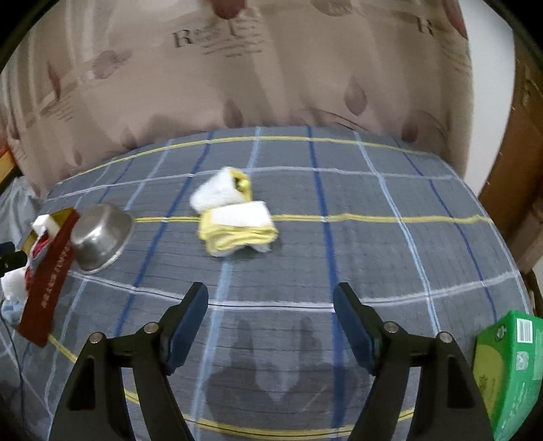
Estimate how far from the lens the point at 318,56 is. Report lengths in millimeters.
Estimated at 293 mm.
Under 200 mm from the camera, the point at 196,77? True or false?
False.
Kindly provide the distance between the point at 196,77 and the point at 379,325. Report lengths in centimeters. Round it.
Close to 48 cm.
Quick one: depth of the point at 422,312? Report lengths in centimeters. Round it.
About 15 cm from the camera.
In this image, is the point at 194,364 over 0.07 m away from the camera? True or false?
True.
